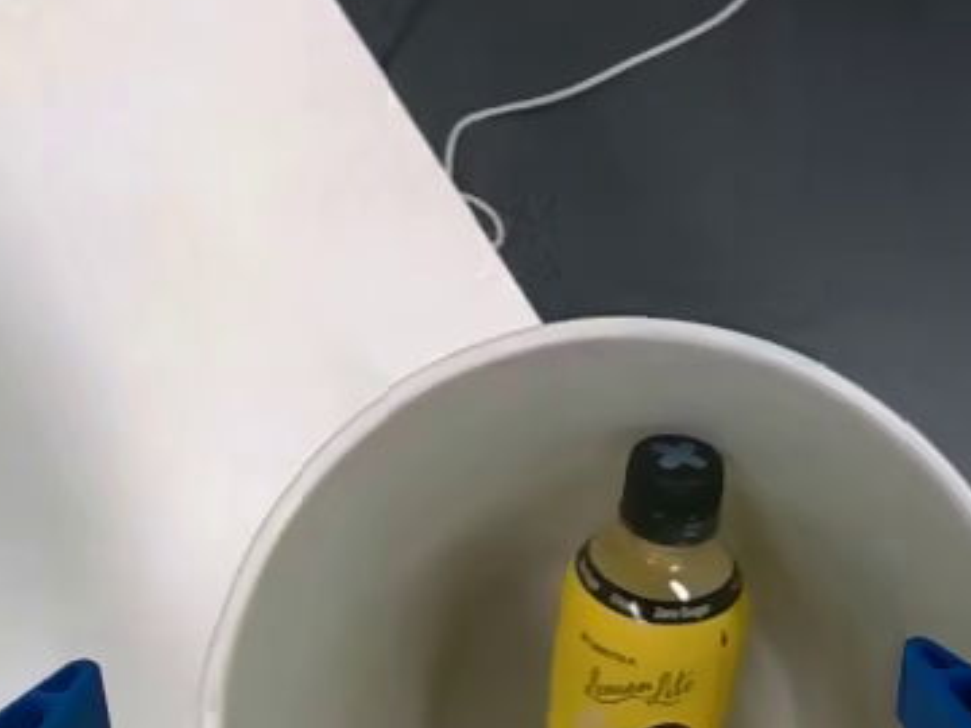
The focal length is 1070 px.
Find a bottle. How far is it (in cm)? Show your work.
Location: (632, 702)
Edges: (551, 677), (727, 716)
Apparent size = sqrt((727 - 551)^2 + (716 - 677)^2) = 180 px
Actual size ≈ 5.9 cm
Depth = focal length * actual size / apparent size = 1070 * 5.9 / 180 = 35.1 cm
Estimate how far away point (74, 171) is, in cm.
60.0
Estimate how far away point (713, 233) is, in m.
1.35
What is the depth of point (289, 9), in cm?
62.2
